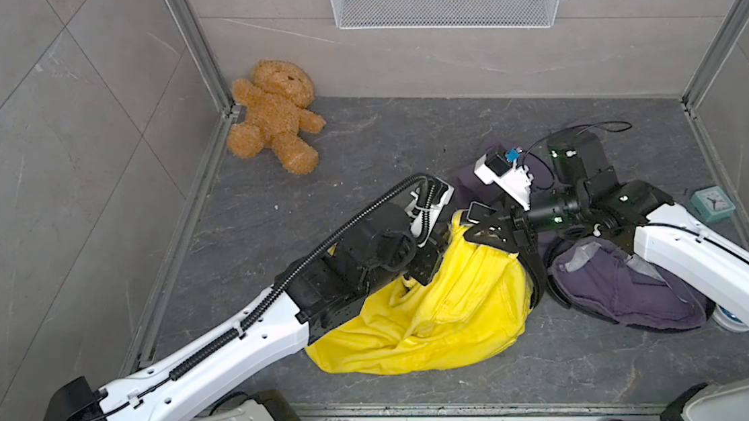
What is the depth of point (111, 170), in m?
0.849
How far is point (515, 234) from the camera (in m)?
0.667
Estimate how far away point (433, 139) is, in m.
1.155
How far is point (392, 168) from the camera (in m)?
1.088
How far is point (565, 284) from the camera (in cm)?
89.5
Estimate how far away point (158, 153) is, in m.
0.976
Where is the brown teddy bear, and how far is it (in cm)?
(273, 103), 109.7 cm
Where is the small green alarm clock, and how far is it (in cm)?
(711, 203), 101.2 cm
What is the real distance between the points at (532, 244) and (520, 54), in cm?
60.8
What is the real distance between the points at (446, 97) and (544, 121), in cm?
25.1
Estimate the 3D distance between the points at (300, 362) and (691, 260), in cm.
65.0
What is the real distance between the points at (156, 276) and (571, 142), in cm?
86.6
